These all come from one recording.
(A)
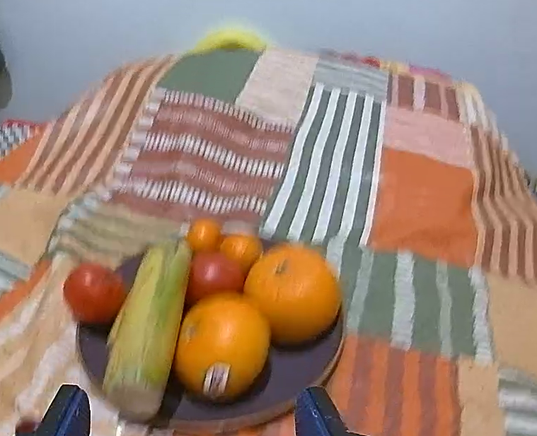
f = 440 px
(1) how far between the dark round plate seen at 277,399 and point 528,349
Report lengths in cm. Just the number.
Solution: 21.9
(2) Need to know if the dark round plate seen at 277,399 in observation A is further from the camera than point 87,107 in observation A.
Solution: No
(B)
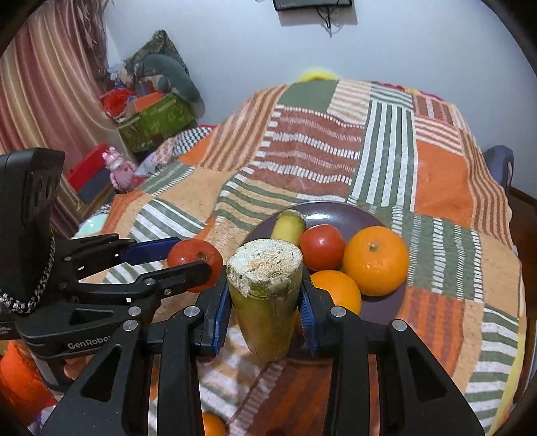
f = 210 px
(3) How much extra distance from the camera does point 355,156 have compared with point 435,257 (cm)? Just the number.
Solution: 14.9
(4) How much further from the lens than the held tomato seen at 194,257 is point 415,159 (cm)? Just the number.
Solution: 12.1
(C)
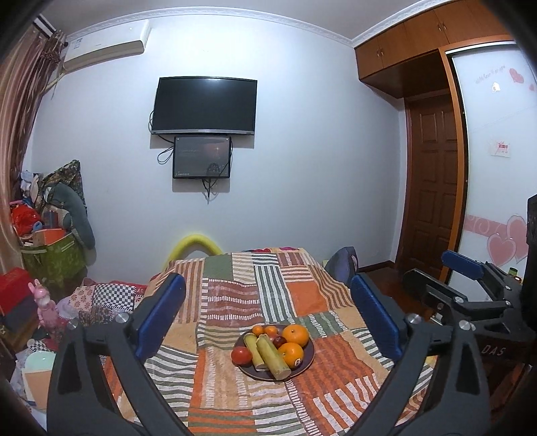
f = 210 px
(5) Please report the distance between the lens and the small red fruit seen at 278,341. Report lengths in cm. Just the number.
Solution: 40.9
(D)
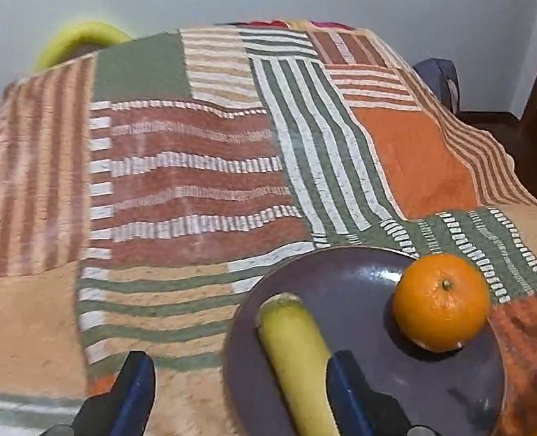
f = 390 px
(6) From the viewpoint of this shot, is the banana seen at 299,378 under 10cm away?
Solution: No
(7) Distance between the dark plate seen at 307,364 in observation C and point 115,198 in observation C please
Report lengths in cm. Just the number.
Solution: 153.4
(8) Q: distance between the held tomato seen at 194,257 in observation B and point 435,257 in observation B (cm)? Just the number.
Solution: 25.8
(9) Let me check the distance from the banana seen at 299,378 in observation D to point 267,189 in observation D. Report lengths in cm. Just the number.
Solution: 20.8
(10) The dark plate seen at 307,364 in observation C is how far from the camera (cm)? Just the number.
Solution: 36.6
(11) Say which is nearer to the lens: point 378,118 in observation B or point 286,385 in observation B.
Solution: point 286,385 in observation B
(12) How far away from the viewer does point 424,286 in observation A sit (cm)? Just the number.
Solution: 35.0
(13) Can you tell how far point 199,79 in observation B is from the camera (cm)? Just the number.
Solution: 118.4
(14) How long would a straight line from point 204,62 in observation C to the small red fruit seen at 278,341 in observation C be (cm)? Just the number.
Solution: 174.4
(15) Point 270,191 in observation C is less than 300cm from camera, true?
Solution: Yes
